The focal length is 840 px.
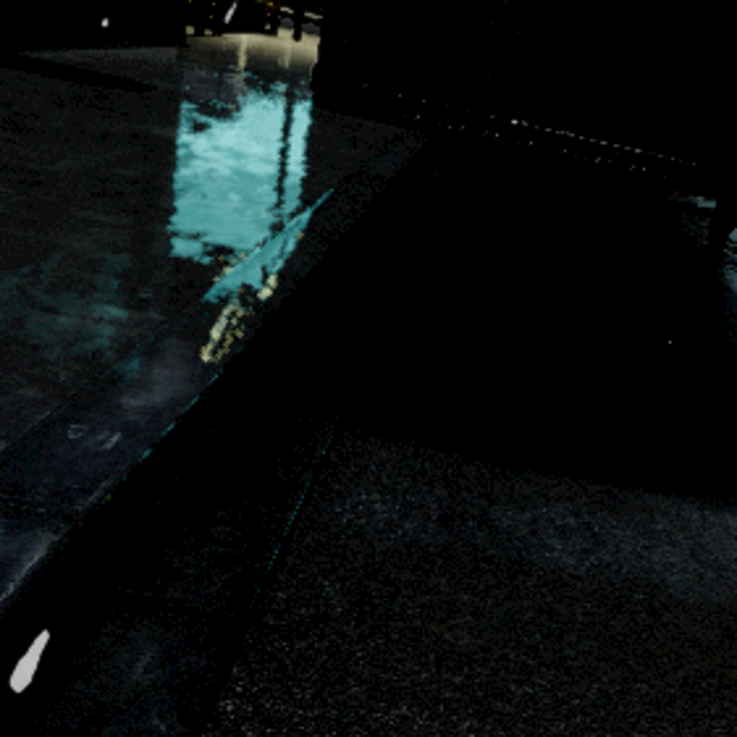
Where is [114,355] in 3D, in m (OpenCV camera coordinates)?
(-0.83, -0.05, 3.17)

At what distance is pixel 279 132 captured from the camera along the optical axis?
8.25 m

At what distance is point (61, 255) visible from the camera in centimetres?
406

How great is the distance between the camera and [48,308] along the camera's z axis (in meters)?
3.48

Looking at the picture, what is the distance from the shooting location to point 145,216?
4.85m

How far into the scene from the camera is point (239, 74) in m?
12.1

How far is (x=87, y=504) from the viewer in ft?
7.48

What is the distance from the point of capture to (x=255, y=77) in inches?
481

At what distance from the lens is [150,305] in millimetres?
3658

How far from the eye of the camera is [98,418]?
2691 millimetres

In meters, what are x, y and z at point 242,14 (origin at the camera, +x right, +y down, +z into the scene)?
(-2.69, -8.31, 20.70)

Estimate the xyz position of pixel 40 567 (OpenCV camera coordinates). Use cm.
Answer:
(-69, 44, 205)
